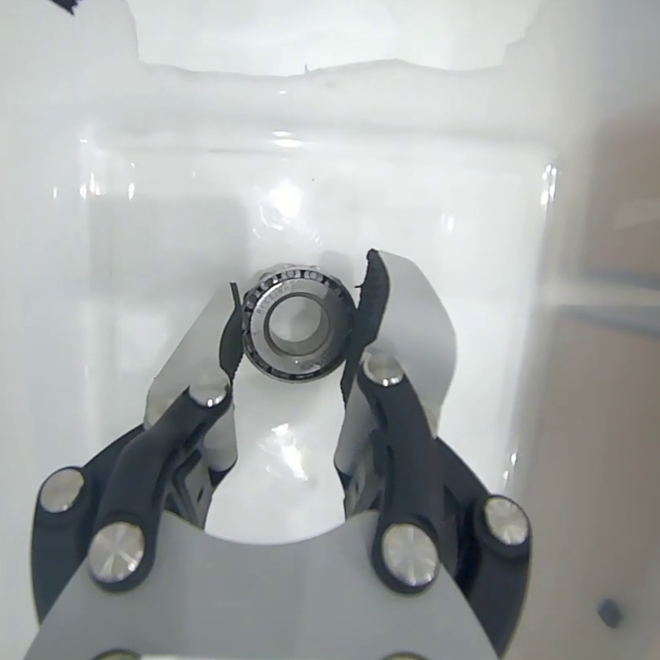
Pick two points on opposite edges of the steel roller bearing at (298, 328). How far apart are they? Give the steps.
Physical span ≈ 3.7 cm
Edges: (298, 265), (298, 381)
Apparent span = 381 − 265 = 116 px
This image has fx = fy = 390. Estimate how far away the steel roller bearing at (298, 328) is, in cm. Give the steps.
Distance from the camera = focal length × physical span ÷ apparent span = 390 × 3.7 ÷ 116 = 12.4 cm
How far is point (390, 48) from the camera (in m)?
0.129
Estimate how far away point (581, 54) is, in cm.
13.2
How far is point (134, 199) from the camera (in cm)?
13.2
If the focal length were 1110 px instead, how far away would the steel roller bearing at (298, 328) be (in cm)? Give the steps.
Distance from the camera = focal length × physical span ÷ apparent span = 1110 × 3.7 ÷ 116 = 35.4 cm
